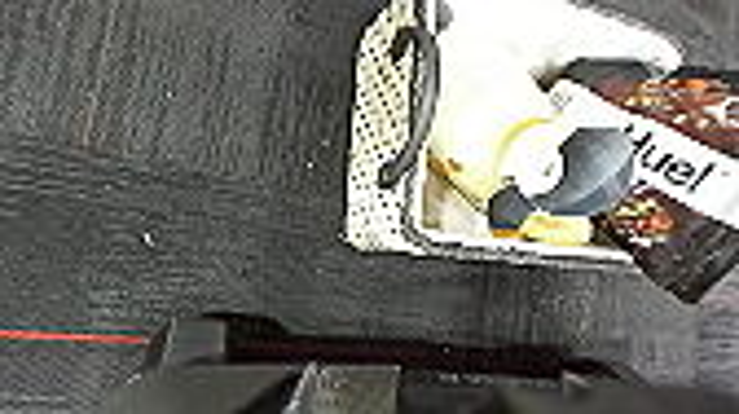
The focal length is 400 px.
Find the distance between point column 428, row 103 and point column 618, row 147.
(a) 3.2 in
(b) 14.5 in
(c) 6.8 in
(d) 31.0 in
c
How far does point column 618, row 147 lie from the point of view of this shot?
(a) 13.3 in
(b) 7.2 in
a
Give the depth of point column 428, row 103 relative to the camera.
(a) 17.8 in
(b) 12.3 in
b
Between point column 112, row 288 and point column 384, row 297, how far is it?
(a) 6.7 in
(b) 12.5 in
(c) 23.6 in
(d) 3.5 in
b
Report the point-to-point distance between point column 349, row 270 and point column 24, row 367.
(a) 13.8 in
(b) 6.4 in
a
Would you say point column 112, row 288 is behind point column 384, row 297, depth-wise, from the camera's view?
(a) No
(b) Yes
a
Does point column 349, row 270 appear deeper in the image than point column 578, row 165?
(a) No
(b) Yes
b
